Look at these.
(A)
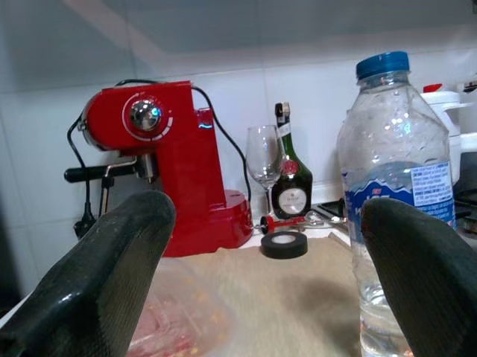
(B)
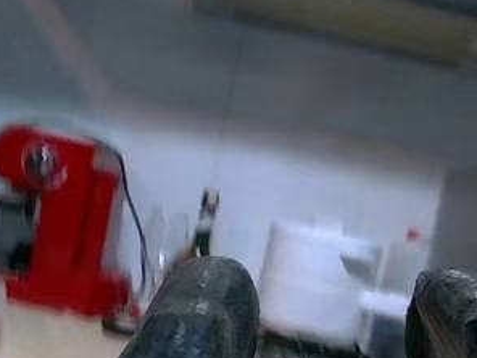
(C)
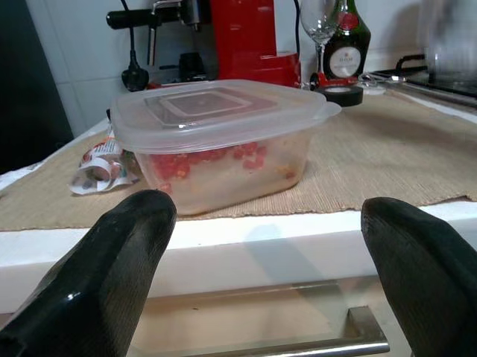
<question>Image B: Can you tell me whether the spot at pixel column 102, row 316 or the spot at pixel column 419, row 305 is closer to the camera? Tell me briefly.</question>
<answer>The closer one is the spot at pixel column 419, row 305.</answer>
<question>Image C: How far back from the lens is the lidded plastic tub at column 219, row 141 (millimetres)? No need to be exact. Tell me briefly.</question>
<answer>156 millimeters from the camera.</answer>
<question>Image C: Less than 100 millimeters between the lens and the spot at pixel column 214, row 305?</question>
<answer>no</answer>
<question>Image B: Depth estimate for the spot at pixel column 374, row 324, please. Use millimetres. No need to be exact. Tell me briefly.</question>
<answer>It's 986 millimeters away.</answer>
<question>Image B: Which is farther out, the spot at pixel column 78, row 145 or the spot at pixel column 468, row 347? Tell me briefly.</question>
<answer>The spot at pixel column 78, row 145 is further.</answer>
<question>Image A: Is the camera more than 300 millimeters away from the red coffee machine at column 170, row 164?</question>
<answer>yes</answer>
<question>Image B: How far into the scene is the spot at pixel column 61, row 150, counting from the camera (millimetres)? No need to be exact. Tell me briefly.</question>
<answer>I'd say 1048 millimeters.</answer>
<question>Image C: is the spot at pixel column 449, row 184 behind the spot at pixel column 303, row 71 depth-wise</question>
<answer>no</answer>
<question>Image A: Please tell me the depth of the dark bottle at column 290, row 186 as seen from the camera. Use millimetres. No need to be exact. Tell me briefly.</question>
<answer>I'd say 601 millimeters.</answer>
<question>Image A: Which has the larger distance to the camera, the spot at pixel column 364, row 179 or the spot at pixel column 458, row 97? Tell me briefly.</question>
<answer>That's the spot at pixel column 458, row 97.</answer>
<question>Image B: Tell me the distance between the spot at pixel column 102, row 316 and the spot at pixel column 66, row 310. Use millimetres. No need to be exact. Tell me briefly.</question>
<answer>It's about 73 millimeters.</answer>
